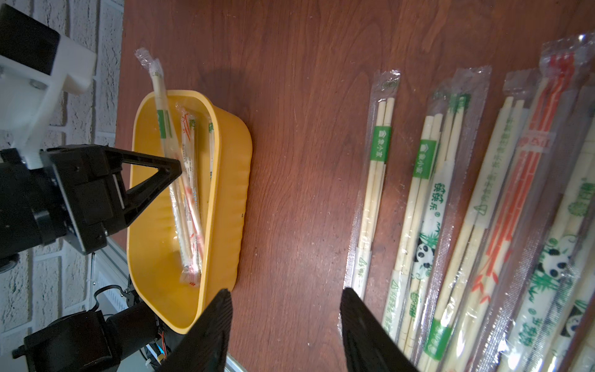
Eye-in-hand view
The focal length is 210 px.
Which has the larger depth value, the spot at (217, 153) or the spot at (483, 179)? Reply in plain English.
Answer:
The spot at (217, 153) is farther.
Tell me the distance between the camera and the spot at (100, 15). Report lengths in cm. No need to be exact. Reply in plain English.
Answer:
The depth is 44 centimeters.
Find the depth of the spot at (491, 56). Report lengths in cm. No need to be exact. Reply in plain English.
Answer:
Close to 14 centimeters.
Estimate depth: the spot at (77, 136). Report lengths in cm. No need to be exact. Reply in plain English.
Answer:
46 centimeters, roughly.
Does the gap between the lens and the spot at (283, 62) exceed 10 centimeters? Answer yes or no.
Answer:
Yes.
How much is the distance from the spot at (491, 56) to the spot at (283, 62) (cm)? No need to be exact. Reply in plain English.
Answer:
Close to 17 centimeters.
